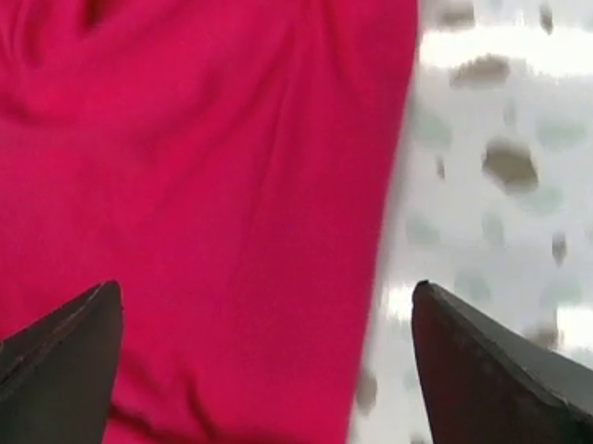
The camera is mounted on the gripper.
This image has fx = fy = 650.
How far is the point at (193, 405) from me, looking through this camera?
Answer: 29.1 centimeters
53 centimeters: is the point at (5, 294) farther than that from the camera? Reply YES or NO.
Answer: NO
distance camera the point at (499, 255)
Answer: 25.1 centimeters
Estimate depth: the point at (358, 20).
Answer: 24.0 centimeters
what is distance of the point at (466, 400) to the camera
Answer: 10.8 centimeters
